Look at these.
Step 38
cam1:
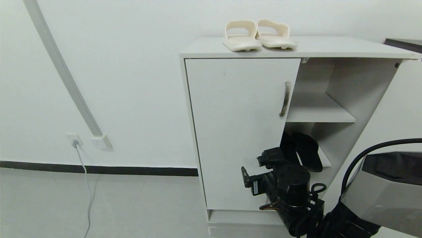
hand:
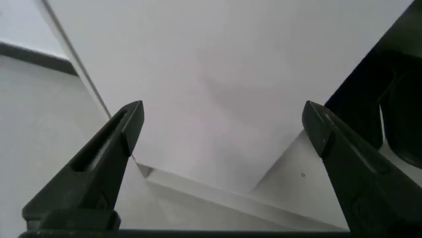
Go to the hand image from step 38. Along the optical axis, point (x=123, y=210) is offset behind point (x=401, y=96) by 262 mm.
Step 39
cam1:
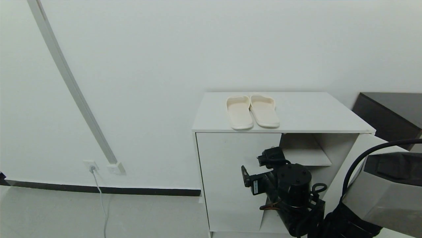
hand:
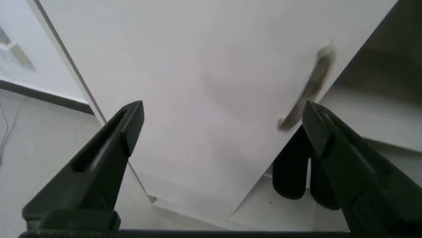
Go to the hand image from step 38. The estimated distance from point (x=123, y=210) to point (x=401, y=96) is 638 mm.
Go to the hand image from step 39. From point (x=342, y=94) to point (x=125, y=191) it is 718 mm.
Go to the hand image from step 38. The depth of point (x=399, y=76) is 327 mm.
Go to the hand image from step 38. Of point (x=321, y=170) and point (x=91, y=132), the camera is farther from point (x=91, y=132).
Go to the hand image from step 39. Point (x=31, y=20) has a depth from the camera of 496 mm.
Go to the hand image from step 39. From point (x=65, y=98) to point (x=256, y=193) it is 674 mm.
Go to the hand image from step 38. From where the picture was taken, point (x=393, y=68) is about 340 mm away.
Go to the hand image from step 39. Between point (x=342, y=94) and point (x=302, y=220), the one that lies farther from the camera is point (x=302, y=220).
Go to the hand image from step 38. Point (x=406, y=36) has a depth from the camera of 324 mm.
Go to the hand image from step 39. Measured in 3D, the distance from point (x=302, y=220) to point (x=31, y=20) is 856 mm.
